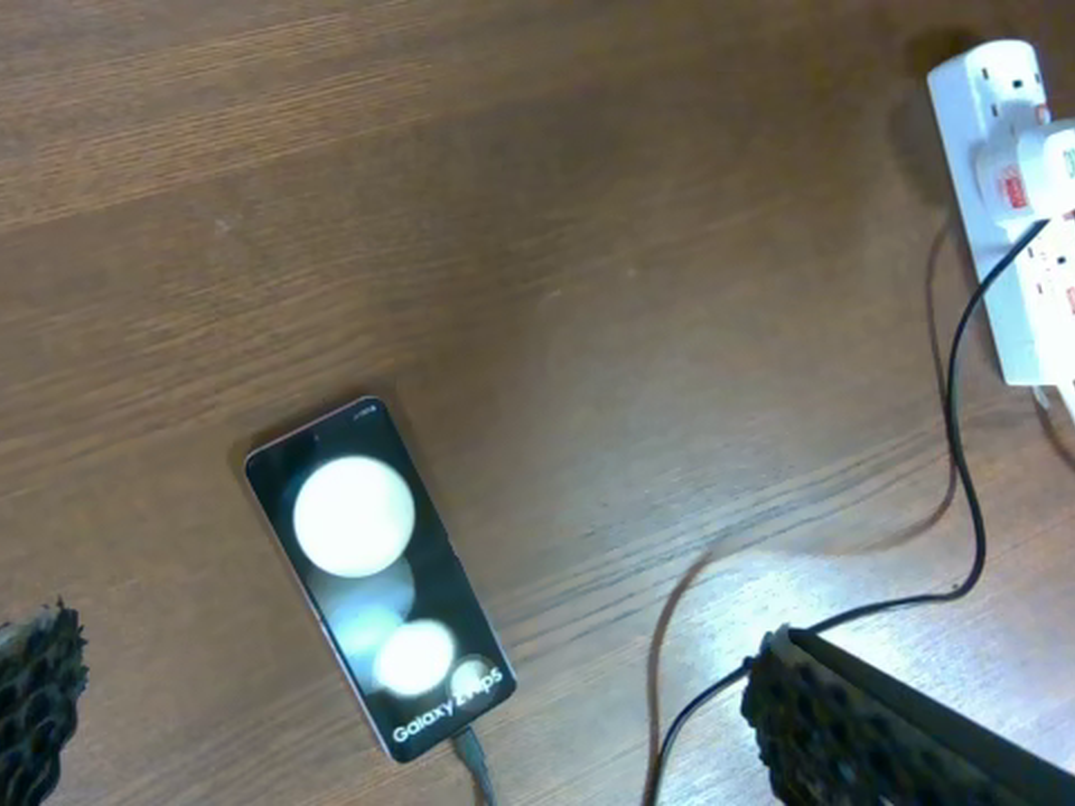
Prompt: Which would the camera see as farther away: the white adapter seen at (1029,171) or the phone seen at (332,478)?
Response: The white adapter

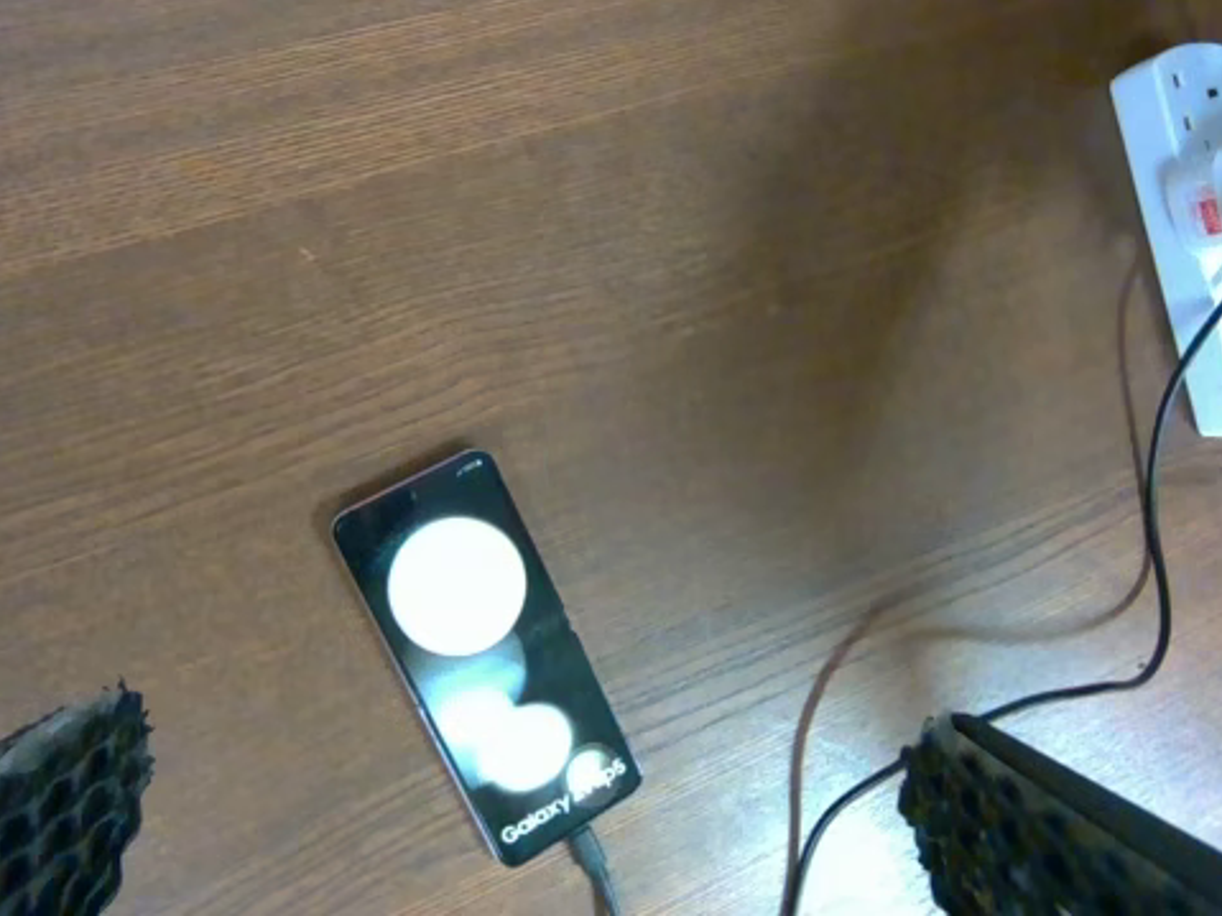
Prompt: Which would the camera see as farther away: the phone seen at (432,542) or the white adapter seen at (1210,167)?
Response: The white adapter

